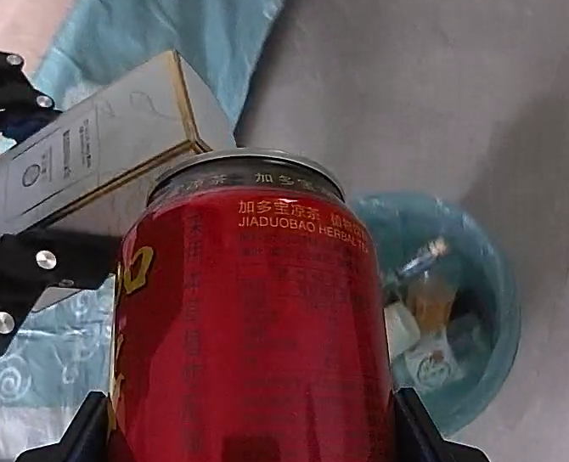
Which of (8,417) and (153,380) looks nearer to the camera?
(153,380)

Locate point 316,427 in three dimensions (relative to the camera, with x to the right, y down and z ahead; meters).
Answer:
(0.006, 0.035, 0.087)

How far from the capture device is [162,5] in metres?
0.57

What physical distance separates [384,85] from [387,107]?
0.130ft

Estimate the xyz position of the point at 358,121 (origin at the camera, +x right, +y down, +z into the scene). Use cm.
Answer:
(11.6, -17.0, 78.9)

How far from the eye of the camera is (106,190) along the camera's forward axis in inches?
5.30

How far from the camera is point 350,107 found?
2.627 ft

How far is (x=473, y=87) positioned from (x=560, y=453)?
53.2 centimetres

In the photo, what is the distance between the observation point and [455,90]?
73.4 centimetres

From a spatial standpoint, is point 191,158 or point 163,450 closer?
point 163,450

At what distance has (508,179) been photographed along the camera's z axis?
67.9cm

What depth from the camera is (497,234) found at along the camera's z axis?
2.202 feet

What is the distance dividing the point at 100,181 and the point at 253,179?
47mm

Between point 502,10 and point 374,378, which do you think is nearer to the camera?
point 374,378

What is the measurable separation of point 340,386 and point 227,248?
1.35 inches

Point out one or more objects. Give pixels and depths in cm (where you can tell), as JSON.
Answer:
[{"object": "teal trash bin", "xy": [491, 313]}, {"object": "red herbal tea can", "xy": [253, 415], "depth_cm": 8.6}]

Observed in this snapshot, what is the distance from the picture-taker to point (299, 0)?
886mm

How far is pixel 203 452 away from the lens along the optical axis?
0.272 feet
